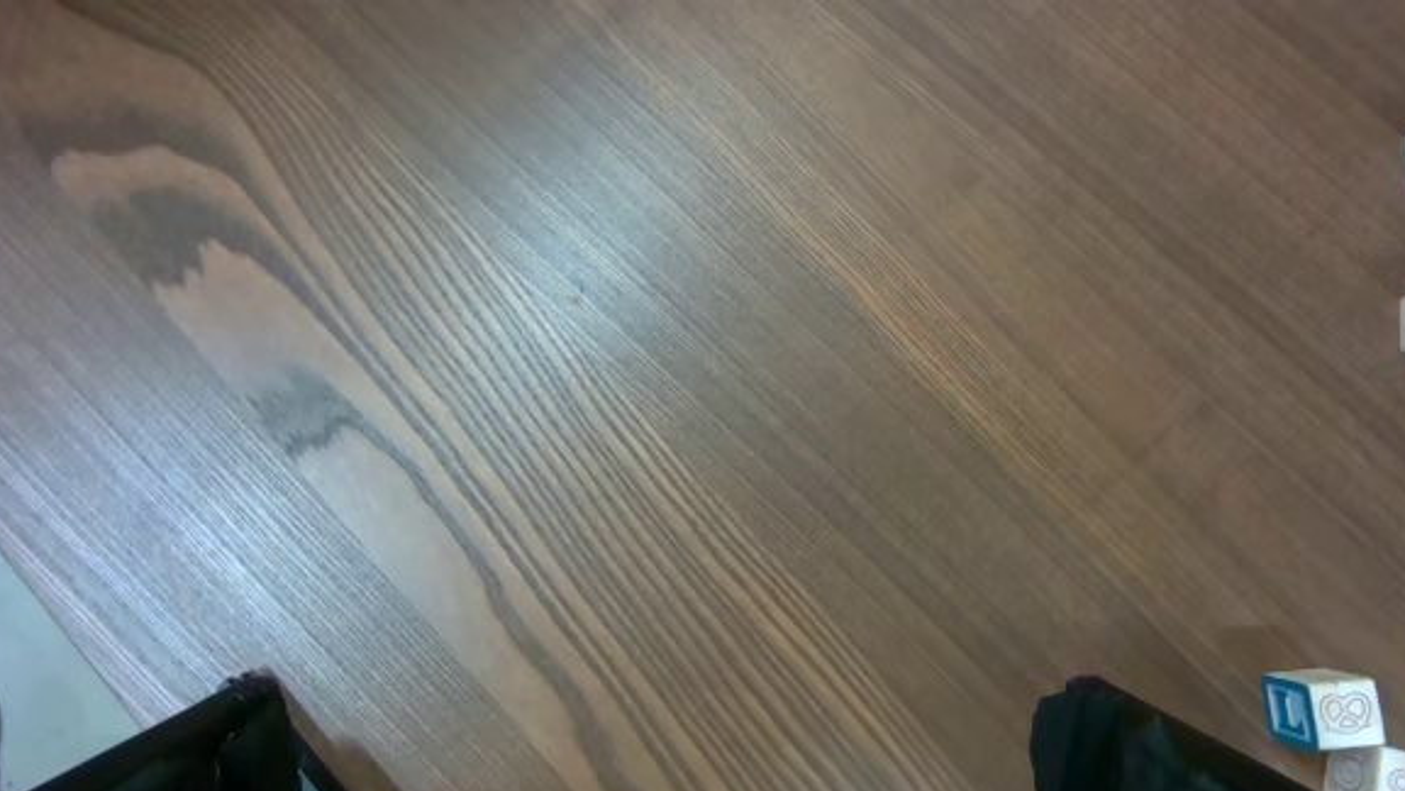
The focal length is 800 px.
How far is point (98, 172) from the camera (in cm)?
43.1
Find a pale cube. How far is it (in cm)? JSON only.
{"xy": [1323, 704], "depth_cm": 35.8}
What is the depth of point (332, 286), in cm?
42.0
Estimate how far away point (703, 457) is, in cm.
40.6
